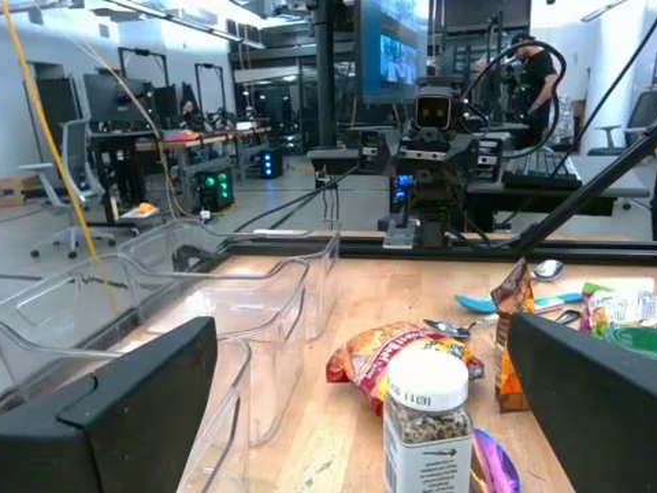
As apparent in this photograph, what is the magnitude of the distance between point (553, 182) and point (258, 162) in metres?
4.370

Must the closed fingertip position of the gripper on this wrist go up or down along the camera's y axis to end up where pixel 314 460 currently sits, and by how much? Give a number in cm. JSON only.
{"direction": "down", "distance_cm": 14.3}

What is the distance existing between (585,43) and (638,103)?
2.672ft

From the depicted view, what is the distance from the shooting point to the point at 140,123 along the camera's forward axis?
3.906 meters

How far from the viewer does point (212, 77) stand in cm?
504.1

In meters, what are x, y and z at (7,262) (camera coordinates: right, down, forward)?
(-2.534, 0.124, 3.407)

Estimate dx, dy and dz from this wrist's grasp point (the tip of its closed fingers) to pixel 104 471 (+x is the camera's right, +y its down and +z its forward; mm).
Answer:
(-39, 12, -48)

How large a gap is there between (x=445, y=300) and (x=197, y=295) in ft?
1.143

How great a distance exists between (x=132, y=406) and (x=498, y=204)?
102.2cm

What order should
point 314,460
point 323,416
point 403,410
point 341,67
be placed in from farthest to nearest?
1. point 341,67
2. point 323,416
3. point 314,460
4. point 403,410

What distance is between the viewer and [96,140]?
364.2cm

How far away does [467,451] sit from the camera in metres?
0.247

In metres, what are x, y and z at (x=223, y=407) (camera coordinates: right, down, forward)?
(-0.062, 0.095, 0.258)

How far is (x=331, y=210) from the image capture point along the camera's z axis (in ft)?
4.566

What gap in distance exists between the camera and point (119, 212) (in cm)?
394.8

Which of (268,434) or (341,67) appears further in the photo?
(341,67)

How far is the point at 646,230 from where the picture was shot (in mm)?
825

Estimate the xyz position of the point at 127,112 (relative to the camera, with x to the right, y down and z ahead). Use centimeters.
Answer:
(-173.2, -115.1, 378.0)

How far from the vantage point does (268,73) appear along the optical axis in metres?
4.853

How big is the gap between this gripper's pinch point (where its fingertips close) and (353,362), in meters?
0.310

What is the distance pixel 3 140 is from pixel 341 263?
6130 millimetres

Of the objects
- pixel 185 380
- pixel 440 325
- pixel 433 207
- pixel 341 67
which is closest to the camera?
pixel 185 380

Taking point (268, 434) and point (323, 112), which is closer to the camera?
point (268, 434)

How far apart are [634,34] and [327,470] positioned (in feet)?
17.110

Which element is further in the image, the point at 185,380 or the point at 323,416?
the point at 323,416

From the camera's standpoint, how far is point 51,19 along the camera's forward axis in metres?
4.820

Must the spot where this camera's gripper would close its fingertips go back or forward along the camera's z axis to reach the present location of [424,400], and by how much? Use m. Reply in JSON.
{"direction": "forward", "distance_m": 0.129}
